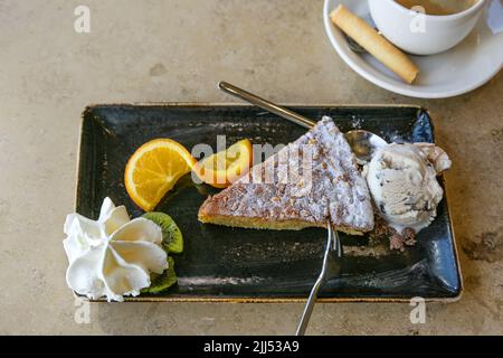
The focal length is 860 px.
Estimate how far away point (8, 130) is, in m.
0.716
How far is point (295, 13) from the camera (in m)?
0.778
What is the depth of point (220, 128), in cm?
68.9
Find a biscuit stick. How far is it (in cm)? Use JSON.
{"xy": [375, 44], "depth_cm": 70.2}
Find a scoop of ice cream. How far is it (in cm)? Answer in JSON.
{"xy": [407, 184], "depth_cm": 63.8}
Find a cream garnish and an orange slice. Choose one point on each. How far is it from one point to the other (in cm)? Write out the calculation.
Cream garnish: at (112, 253), depth ≈ 61.0 cm
Orange slice: at (155, 171), depth ≈ 65.8 cm
Offset across the image ≈ 6.3 cm
Depth offset = 65.8 - 61.0 = 4.8 cm
Distance = sqrt(offset across the image^2 + depth offset^2) = sqrt(6.3^2 + 4.8^2) = 7.9 cm
